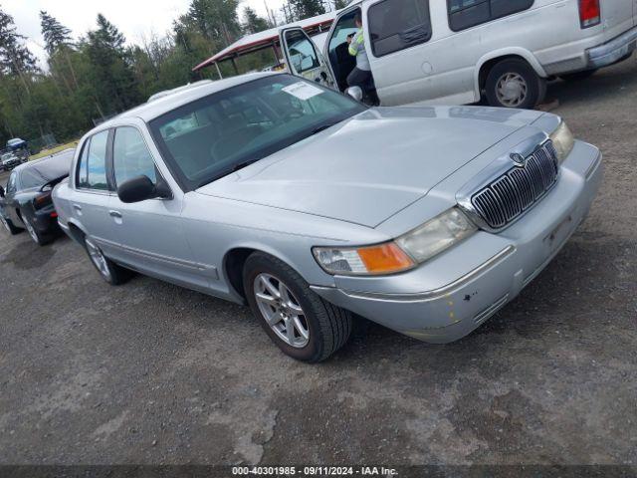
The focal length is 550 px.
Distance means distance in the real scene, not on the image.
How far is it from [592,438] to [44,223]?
808cm

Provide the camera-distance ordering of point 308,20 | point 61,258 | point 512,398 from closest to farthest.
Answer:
point 512,398, point 61,258, point 308,20

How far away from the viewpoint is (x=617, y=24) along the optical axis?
6.17m

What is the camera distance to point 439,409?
2.55 metres

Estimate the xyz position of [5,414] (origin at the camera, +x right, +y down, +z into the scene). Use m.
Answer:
(-2.09, 1.18, 3.67)

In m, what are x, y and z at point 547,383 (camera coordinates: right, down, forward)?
(1.05, 0.66, 2.51)

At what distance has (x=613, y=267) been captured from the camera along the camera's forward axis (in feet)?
10.7

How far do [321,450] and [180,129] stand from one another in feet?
7.36

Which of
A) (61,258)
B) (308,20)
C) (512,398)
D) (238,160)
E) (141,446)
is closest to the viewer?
(512,398)

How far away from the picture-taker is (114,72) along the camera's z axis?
64938 millimetres

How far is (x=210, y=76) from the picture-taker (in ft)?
189

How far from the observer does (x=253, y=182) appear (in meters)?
3.12

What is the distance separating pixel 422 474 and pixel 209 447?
3.65 feet

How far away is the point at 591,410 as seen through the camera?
7.54 feet

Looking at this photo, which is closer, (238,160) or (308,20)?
(238,160)

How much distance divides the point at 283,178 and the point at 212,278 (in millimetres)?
807

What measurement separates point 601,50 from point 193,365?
5.43 metres

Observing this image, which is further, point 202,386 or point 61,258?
point 61,258

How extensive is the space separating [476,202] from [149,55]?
80792mm

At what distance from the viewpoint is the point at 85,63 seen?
74125 mm

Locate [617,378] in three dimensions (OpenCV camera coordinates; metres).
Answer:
(1.32, 0.62, 2.42)

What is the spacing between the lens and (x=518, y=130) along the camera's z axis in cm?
302

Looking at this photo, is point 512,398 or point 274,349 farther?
point 274,349
